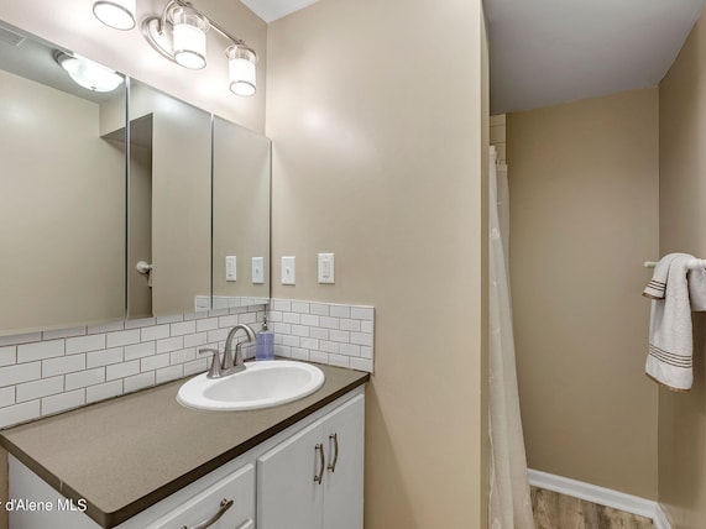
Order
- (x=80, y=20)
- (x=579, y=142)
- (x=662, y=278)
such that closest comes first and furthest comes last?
(x=80, y=20), (x=662, y=278), (x=579, y=142)

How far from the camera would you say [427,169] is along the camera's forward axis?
1309 millimetres

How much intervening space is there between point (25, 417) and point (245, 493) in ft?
2.09

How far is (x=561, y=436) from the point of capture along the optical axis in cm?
211

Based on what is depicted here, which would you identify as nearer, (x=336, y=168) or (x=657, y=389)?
(x=336, y=168)

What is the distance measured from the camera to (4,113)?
920 mm

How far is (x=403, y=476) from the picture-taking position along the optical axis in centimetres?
136

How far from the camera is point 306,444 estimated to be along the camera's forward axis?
1.09m

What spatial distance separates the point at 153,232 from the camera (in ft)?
4.16

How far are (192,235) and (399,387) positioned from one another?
1.01 meters

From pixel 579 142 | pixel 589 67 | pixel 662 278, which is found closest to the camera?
pixel 662 278

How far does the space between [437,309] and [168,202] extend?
107 cm

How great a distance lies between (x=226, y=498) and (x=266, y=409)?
0.26m

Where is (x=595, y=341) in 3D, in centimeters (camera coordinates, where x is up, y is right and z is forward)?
(-44, 139, 202)

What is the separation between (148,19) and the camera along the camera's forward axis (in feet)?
4.06

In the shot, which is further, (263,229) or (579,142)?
(579,142)

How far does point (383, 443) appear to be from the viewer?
1.40 m

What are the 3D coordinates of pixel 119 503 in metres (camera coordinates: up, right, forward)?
(-0.44, -0.43, 0.65)

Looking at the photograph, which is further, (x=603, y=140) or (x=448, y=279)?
(x=603, y=140)

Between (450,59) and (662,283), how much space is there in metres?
1.12

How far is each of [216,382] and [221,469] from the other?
48 centimetres

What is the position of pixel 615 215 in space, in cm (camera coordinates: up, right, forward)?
(27, 147, 198)

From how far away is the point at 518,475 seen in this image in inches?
64.9
